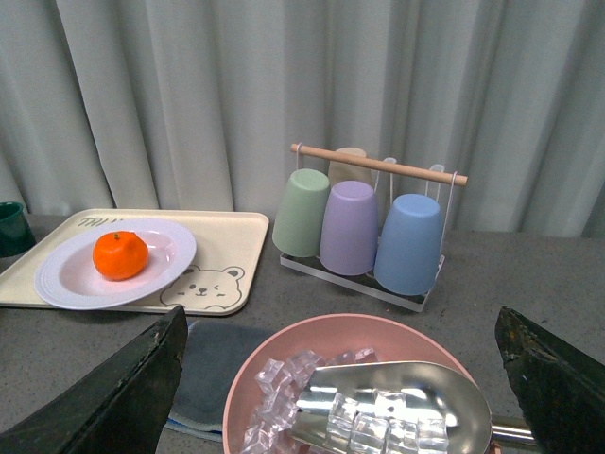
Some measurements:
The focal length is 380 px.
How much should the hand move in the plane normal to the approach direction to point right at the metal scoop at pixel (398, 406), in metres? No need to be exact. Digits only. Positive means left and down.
-0.07, 0.20
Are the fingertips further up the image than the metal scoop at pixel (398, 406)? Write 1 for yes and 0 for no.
1
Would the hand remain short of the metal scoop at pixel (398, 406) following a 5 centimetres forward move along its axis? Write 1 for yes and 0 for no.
1
